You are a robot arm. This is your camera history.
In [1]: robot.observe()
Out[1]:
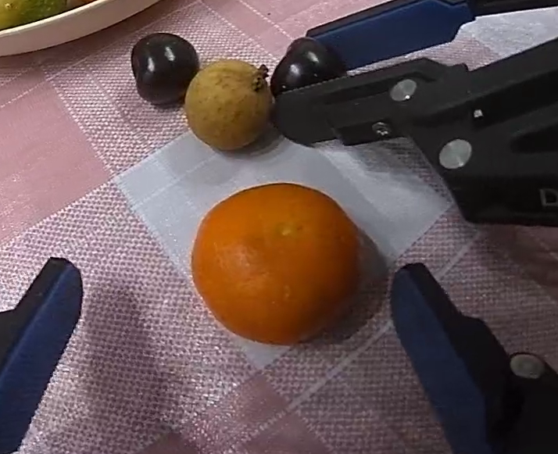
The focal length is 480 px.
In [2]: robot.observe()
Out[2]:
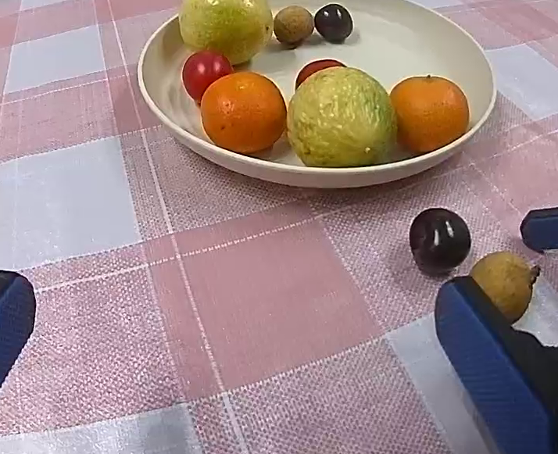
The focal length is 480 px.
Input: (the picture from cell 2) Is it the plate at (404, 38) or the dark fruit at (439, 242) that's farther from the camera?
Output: the plate
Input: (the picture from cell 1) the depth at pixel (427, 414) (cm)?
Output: 11.5 centimetres
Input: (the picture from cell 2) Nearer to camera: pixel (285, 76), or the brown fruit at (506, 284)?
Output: the brown fruit at (506, 284)
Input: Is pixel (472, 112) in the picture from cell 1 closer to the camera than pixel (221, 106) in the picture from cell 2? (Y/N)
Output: Y
